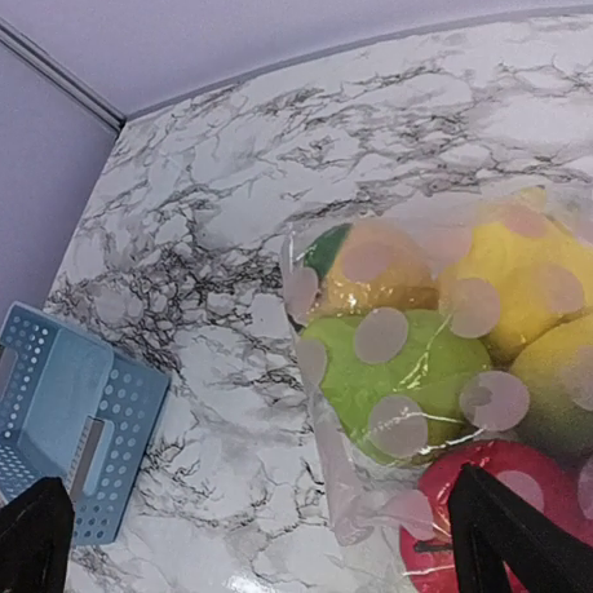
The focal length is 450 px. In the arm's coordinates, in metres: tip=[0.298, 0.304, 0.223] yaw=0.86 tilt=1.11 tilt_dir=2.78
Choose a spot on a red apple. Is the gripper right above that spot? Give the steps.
Red apple: pixel (527, 470)
Going straight down, the gripper lands at: (443, 499)
Error right in the image ~ 0.058 m
Error up in the image ~ 0.002 m
Image right, in the arm's axes = (cos(yaw), sin(yaw)) = (cos(0.86), sin(0.86)) = (0.652, 0.758)
Image up, in the arm's axes = (-sin(yaw), cos(yaw)) = (-0.758, 0.652)
Move = error right * image right + error up * image up = 0.058 * (0.652, 0.758) + 0.002 * (-0.758, 0.652) = (0.036, 0.045) m
Goal = tip + move = (0.298, 0.304) + (0.036, 0.045) = (0.334, 0.349) m
Length of the move = sqrt(0.036**2 + 0.045**2) = 0.058 m
Lined up (within 0.02 m)? 0.058 >= 0.02, so no
